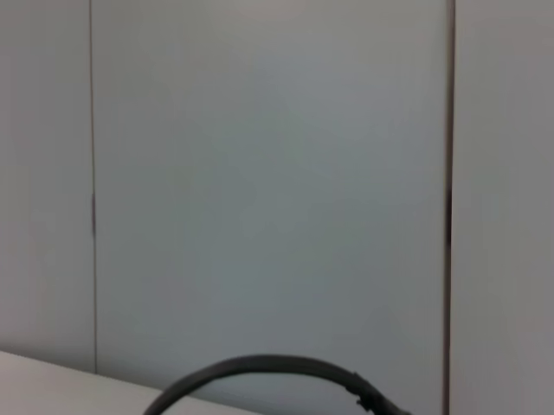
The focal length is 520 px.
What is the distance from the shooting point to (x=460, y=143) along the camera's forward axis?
1.329ft

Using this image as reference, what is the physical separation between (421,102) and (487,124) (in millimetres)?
54

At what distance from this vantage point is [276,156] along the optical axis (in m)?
0.488

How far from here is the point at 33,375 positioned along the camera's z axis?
57.9cm

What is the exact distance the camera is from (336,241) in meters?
0.464

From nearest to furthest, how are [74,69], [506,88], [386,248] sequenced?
1. [506,88]
2. [386,248]
3. [74,69]

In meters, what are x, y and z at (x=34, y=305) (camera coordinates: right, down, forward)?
(-0.301, 0.118, 0.641)

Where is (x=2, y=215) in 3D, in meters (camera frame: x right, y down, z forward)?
(-0.347, 0.009, 0.654)

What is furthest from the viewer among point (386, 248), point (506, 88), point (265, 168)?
point (265, 168)

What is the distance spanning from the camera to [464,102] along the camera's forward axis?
40.2 cm

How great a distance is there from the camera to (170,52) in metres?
0.536

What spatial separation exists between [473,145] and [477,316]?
131 mm

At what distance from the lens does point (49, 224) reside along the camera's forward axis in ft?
2.045

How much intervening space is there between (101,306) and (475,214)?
0.418 metres

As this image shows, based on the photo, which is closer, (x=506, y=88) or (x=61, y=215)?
(x=506, y=88)

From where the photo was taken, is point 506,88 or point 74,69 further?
point 74,69

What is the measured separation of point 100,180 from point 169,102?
0.125 m

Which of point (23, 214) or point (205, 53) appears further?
point (23, 214)

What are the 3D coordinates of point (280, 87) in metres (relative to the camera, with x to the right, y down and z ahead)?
(-0.003, -0.111, 0.481)

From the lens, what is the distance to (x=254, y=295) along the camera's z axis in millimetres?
508

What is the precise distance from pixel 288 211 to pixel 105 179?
0.228m

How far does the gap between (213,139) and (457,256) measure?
0.255m

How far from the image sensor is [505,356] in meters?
0.397
